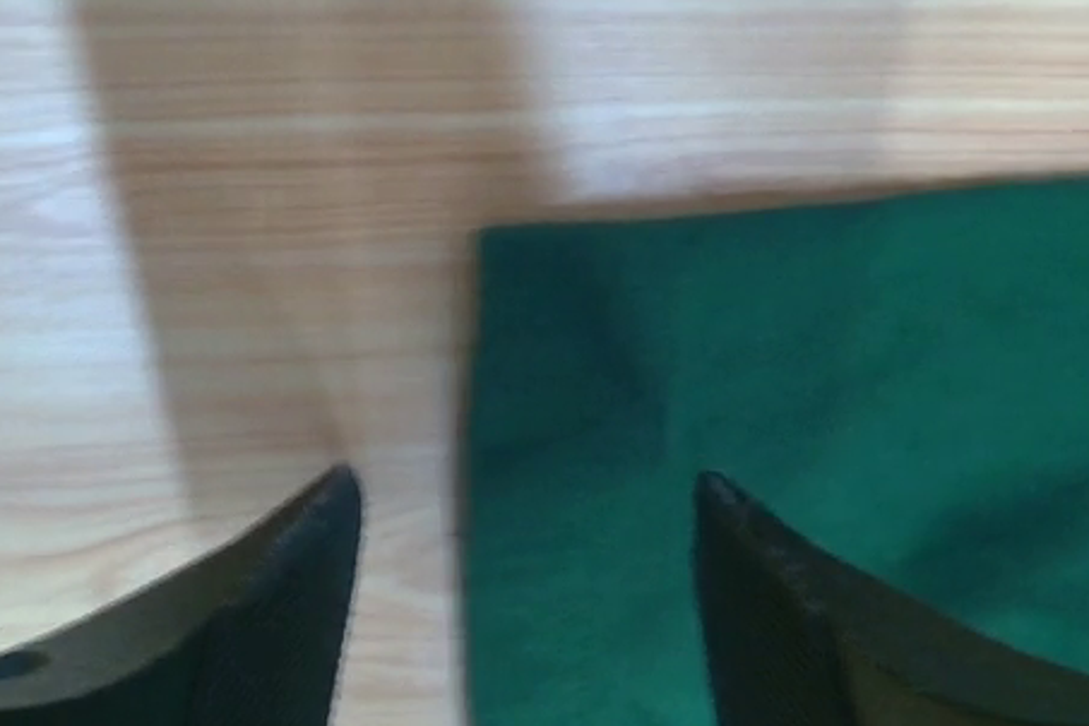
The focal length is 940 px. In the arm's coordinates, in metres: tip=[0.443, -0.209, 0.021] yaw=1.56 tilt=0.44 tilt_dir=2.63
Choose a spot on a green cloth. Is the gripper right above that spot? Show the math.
Green cloth: pixel (1003, 393)
Going straight down, the gripper lands at: (514, 474)
Error right in the image ≈ 0.089 m
Error up in the image ≈ 0.007 m
Image right, in the arm's axes = (cos(yaw), sin(yaw)) = (cos(1.56), sin(1.56)) = (0.011, 1.000)
Image up, in the arm's axes = (-sin(yaw), cos(yaw)) = (-1.000, 0.011)
Move = error right × image right + error up × image up = 0.089 × (0.011, 1.000) + 0.007 × (-1.000, 0.011) = (-0.006, 0.089) m
New position = tip + move = (0.443, -0.209) + (-0.006, 0.089) = (0.437, -0.120) m
Distance to move = √((-0.006)² + 0.089²) = 0.089 m
Lined up (within 0.02 m)? 0.089 ≥ 0.02, so no
